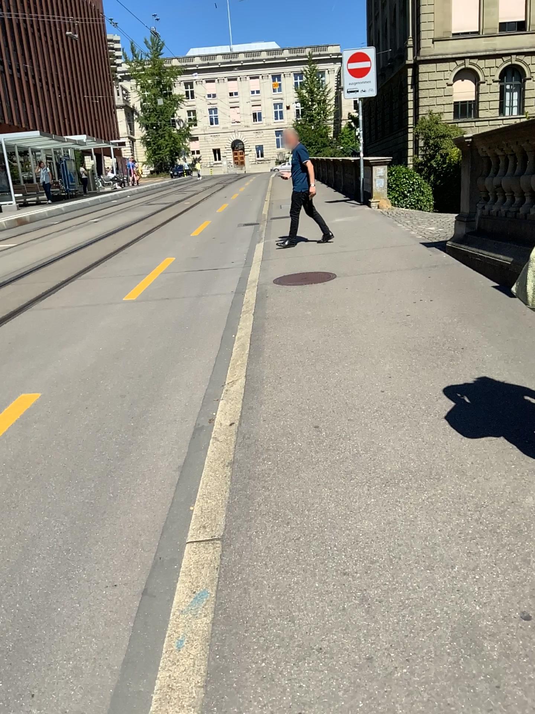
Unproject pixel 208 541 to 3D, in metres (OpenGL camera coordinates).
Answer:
(-0.23, -0.73, -2.32)

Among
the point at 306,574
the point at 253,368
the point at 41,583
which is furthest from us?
the point at 253,368

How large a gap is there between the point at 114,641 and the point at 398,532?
1.06 m

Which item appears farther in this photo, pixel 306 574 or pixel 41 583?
pixel 41 583

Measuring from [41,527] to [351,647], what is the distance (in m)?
1.56

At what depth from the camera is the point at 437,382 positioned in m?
3.58

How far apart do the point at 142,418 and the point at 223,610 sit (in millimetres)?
1946

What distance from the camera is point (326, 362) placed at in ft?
13.2

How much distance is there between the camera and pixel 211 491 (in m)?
2.66

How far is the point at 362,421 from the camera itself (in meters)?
3.14

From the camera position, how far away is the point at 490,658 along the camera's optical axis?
1.65m

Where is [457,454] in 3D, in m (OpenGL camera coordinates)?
(0.86, -0.45, -2.71)

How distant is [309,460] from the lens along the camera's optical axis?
2805mm

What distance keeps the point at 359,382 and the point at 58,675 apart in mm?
2324

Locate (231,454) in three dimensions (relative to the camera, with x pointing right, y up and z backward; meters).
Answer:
(-0.19, -0.50, -2.96)

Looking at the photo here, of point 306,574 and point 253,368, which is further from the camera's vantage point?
point 253,368

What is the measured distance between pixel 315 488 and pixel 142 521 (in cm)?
77

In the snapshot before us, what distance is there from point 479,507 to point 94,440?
2.18 meters

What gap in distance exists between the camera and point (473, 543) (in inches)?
82.9

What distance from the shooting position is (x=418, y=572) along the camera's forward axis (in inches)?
79.0

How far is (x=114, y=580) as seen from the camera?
2.27 meters

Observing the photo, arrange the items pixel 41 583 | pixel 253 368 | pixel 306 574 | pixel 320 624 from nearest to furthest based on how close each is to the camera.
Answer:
pixel 320 624 → pixel 306 574 → pixel 41 583 → pixel 253 368
